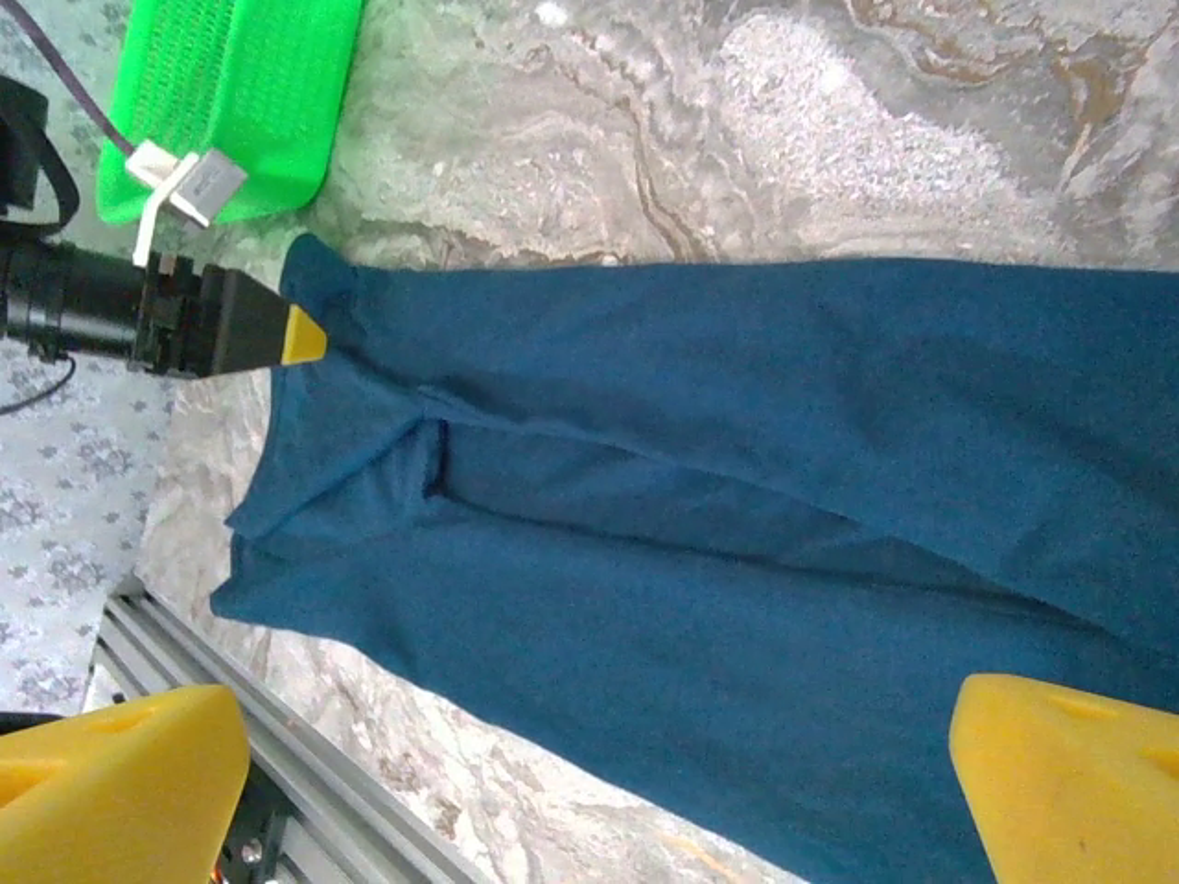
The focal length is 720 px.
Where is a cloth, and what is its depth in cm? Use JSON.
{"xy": [706, 525], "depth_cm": 28.4}
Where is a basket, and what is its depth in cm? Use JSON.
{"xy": [244, 78], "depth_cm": 47.7}
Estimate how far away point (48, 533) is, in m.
0.679
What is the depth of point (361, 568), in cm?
42.3
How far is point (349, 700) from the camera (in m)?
0.427
